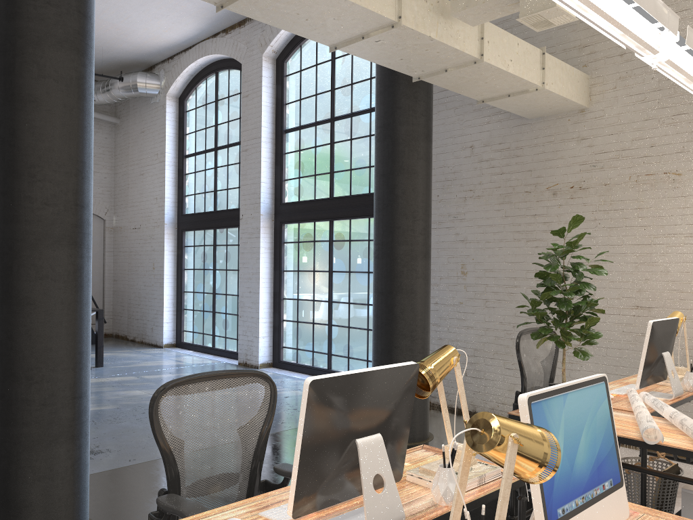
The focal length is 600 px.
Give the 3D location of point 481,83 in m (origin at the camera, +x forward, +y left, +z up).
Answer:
(4.75, -1.07, 1.47)

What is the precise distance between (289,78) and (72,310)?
6.65 metres

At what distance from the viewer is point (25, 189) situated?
310 cm

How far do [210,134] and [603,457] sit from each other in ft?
32.8

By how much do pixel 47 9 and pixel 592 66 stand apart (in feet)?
14.6

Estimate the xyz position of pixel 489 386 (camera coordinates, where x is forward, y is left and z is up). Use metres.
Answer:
(6.17, -1.47, -1.20)

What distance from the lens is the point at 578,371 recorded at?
18.0 feet

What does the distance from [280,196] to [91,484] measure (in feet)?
18.5

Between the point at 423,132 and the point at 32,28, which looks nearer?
the point at 32,28

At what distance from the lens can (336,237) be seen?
27.3 ft

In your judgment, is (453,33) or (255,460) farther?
(453,33)

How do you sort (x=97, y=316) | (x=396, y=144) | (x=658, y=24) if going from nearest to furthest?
(x=658, y=24) < (x=396, y=144) < (x=97, y=316)

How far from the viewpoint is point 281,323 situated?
9.10 m

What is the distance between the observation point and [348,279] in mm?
8108

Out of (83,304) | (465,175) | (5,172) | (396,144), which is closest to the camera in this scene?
(5,172)

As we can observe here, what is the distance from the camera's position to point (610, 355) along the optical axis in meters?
5.29

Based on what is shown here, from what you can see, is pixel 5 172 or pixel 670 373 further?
pixel 670 373

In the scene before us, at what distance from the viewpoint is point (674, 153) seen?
4.93 meters

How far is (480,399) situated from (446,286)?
48.8 inches

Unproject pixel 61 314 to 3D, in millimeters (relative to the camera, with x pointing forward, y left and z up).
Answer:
(3187, 1511, -240)

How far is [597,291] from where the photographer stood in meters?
5.38

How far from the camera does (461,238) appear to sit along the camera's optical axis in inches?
253

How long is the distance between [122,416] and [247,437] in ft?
13.3
